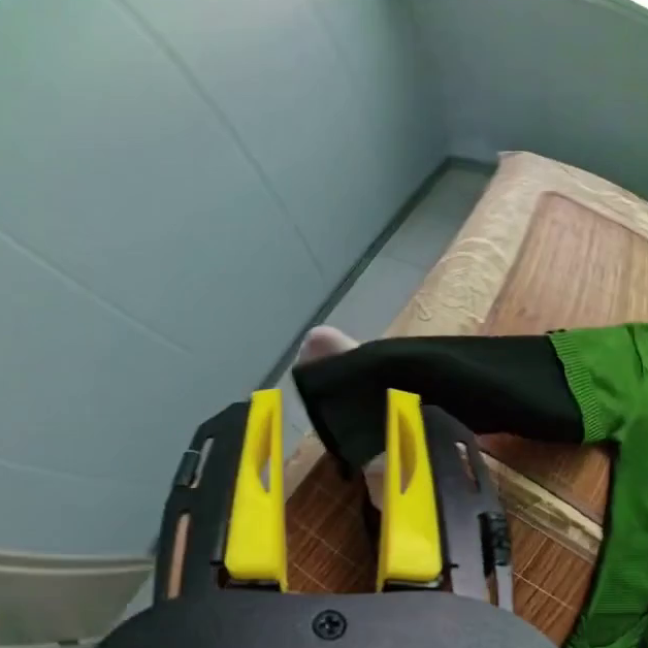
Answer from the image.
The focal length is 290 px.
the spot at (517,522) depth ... 29.6cm.
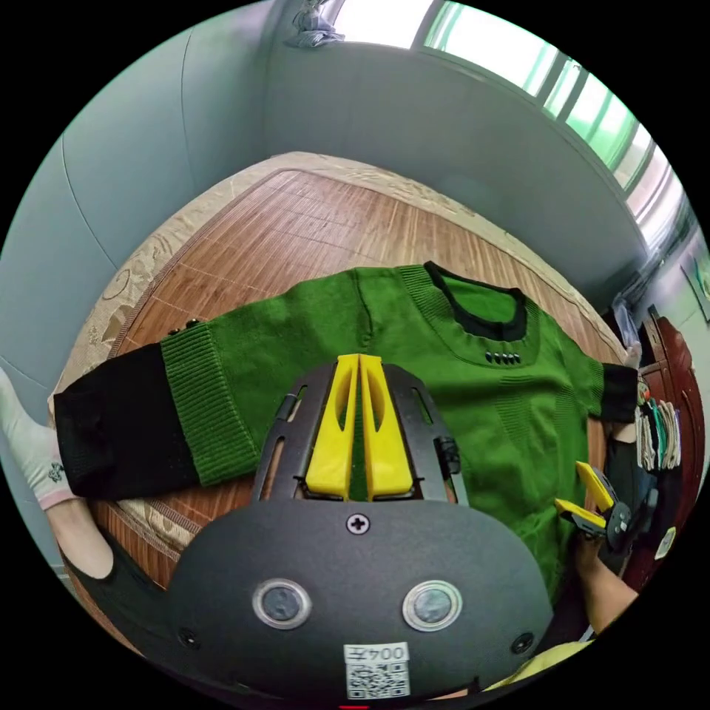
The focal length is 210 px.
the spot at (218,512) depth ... 13.5cm.
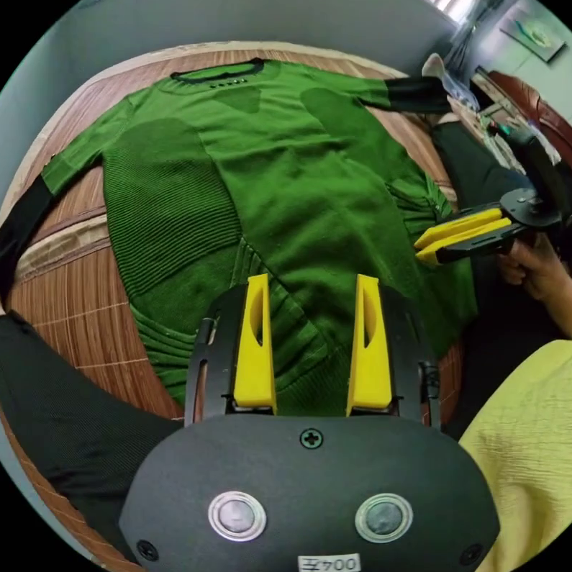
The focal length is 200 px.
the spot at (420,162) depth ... 31.5cm.
